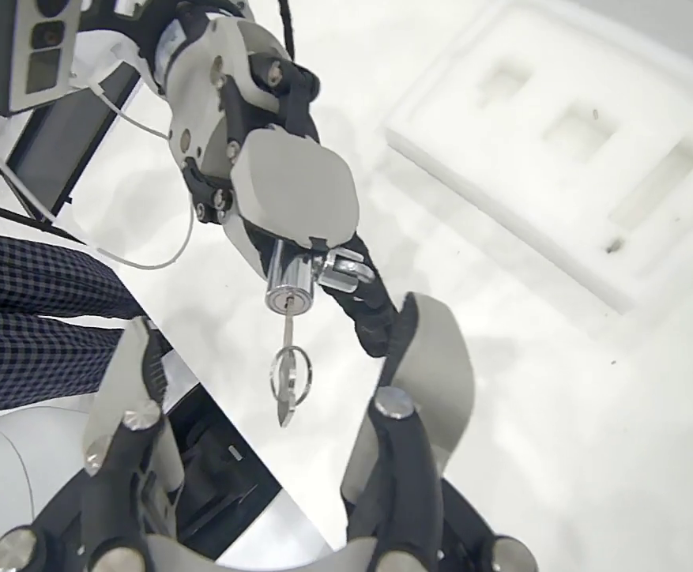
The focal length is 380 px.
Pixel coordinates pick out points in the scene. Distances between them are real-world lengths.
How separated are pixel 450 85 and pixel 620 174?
190mm

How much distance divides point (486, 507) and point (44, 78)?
1.553 ft

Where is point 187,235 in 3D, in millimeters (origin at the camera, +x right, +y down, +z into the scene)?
(-232, -77, 521)

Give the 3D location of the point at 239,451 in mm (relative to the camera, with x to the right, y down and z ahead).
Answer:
(-240, 366, 788)

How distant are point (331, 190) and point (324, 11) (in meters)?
0.517

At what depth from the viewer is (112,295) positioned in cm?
83.5

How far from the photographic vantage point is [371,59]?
51.1 centimetres

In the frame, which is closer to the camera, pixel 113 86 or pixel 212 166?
pixel 212 166

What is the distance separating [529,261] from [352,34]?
37.3cm

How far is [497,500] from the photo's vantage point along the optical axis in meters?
0.384

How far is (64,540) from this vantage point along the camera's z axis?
0.060 metres

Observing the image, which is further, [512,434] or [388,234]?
[388,234]

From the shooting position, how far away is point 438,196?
459mm

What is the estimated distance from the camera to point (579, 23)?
1.347ft

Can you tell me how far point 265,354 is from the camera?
477mm

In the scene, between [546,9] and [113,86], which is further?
[113,86]

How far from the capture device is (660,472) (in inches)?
14.09

